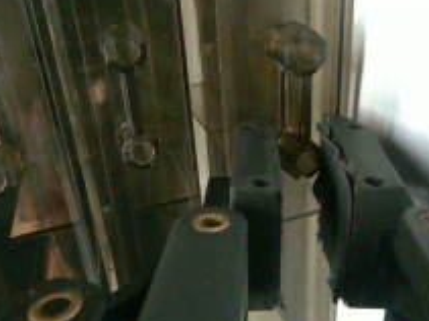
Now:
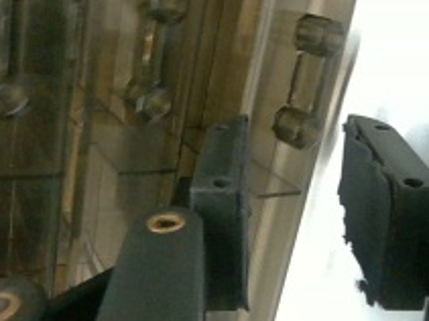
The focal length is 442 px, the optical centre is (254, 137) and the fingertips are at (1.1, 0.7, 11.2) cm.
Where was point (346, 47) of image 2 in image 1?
[353, 44]
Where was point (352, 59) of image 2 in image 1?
[361, 57]
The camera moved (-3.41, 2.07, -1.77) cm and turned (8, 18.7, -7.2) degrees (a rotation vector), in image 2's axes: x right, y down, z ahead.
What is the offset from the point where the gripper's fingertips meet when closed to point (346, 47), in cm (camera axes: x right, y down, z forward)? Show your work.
Match in image 1: (353, 44)
Lens distortion: small
With the camera's turn undone = (353, 44) rotated by (-8, -18.7, 7.2) degrees = (213, 112)
Parallax in x = 213 - 346 = -133 px
Pixels from centre = 213 - 254 = -41 px
Depth = (focal length * move right - pixels from centre * move ahead) / parallax = (442 * (-3.41) - (-41) * (-1.77)) / (-133) = (-1507.22 - 72.57) / (-133) = -1579.79 / (-133) = 11.9 cm
Right of the camera = (x - centre x) * depth / focal length = (346 - 254) * 11.9 / 442 = 2.5 cm
Down from the camera = (y - centre y) * depth / focal length = (47 - 137) * 11.9 / 442 = -2.4 cm
Offset = (right, down, depth) - fingertips = (2.5, -2.4, 11.9) - (1.1, 0.7, 11.2) = (1.4, -3.1, 0.7) cm
If I closed now, would that point be between the fingertips? no
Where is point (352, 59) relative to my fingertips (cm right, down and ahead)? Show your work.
Match in image 1: (361, 57)
Lens distortion: small
With the camera's turn undone = (361, 57) rotated by (-8, -18.7, 7.2) degrees = (219, 126)
Parallax in x = 219 - 352 = -133 px
Pixels from centre = 219 - 254 = -35 px
Depth = (focal length * move right - pixels from centre * move ahead) / parallax = (442 * (-3.41) - (-35) * (-1.77)) / (-133) = (-1507.22 - 61.95) / (-133) = -1569.17 / (-133) = 11.8 cm
Right of the camera = (x - centre x) * depth / focal length = (352 - 254) * 11.8 / 442 = 2.6 cm
Down from the camera = (y - centre y) * depth / focal length = (59 - 137) * 11.8 / 442 = -2.1 cm
Offset = (right, down, depth) - fingertips = (2.6, -2.1, 11.8) - (1.1, 0.7, 11.2) = (1.5, -2.8, 0.6) cm
If I closed now, would that point be between the fingertips? no
